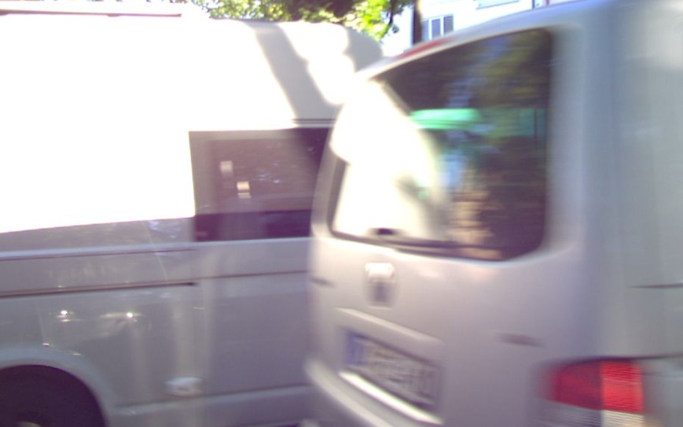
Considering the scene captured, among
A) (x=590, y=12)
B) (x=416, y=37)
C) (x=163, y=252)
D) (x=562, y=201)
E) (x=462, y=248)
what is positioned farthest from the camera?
(x=163, y=252)

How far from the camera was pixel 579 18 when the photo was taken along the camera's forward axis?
1834mm

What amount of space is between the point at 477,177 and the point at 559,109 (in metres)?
0.39

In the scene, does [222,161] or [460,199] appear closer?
[460,199]

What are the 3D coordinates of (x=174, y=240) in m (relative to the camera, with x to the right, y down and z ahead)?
(-0.82, 0.13, 3.79)

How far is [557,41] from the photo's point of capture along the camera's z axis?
6.34 feet

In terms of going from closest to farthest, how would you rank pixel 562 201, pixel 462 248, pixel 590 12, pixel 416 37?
pixel 562 201
pixel 590 12
pixel 462 248
pixel 416 37

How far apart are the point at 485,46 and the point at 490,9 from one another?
13 centimetres

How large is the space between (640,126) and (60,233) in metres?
2.74

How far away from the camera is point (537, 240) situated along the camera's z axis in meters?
1.71

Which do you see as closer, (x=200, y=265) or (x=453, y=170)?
(x=453, y=170)

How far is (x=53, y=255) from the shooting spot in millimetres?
3549

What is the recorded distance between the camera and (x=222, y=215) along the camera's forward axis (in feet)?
12.9

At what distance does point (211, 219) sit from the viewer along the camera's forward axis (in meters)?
3.91

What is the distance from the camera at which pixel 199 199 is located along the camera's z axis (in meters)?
3.84

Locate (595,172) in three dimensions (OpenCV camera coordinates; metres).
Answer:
(0.55, -0.09, 1.74)

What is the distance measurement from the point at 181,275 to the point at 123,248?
308 millimetres

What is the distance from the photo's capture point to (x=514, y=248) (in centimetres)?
184

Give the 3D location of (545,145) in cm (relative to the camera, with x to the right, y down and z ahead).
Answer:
(47, -15, 184)

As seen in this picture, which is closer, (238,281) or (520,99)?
(520,99)

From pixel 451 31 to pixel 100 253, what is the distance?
2.09 m

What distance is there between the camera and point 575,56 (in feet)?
5.91

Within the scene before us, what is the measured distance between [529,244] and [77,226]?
253 cm
